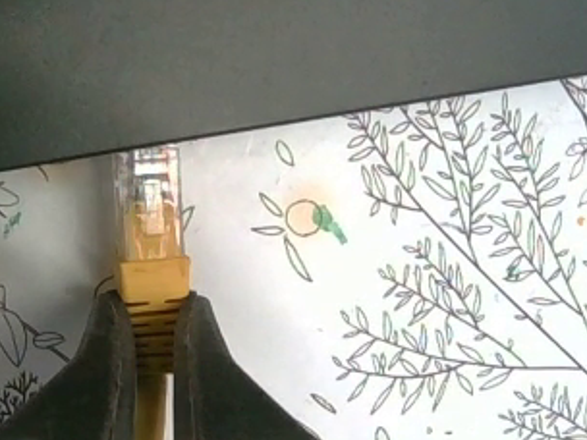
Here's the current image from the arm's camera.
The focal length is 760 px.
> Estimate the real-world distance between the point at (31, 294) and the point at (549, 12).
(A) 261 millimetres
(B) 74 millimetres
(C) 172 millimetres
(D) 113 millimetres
(D)
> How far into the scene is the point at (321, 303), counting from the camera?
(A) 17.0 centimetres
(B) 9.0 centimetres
(A)
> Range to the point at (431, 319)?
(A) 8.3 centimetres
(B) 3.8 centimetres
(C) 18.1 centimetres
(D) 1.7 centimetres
(C)
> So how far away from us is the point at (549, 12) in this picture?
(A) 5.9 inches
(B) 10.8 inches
(A)
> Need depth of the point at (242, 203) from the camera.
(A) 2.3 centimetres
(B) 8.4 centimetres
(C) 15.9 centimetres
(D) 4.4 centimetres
(C)
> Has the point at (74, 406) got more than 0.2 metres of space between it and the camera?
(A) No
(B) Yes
(A)
